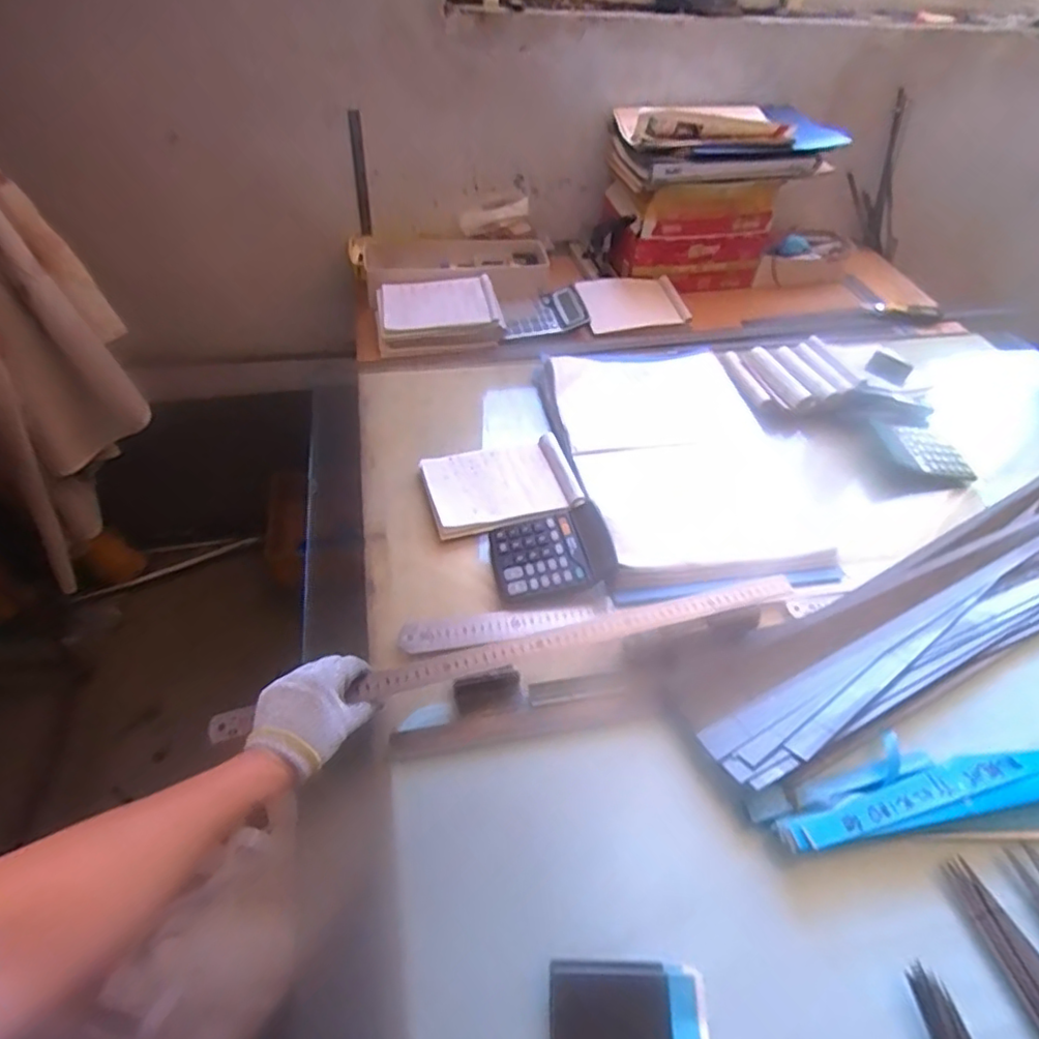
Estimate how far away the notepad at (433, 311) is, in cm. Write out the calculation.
Endpoints: (378, 311), (497, 302)
Real span ≈ 21.1 cm
Span in the image = √((497 − 378)² + (311 − 302)²) = 119 px
Focal length ≈ 630 px
Distance = focal length × real span / span in the image = 630 × 21.1 / 119 = 111.7 cm
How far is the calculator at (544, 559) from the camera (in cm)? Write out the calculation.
Endpoints: (493, 575), (609, 540)
Real span ≈ 14.9 cm
Span in the image = √((609 − 493)² + (575 − 540)²) = 121 px
Distance = focal length × real span / span in the image = 630 × 14.9 / 121 = 77.6 cm
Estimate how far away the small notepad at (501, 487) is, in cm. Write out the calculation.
Endpoints: (429, 502), (570, 467)
Real span ≈ 19.7 cm
Span in the image = √((570 − 429)² + (502 − 467)²) = 145 px
Distance = focal length × real span / span in the image = 630 × 19.7 / 145 = 85.6 cm
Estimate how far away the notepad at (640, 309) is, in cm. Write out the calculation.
Endpoints: (585, 309), (680, 296)
Real span ≈ 18.4 cm
Span in the image = √((680 − 585)² + (309 − 296)²) = 96 px
Distance = focal length × real span / span in the image = 630 × 18.4 / 96 = 120.8 cm
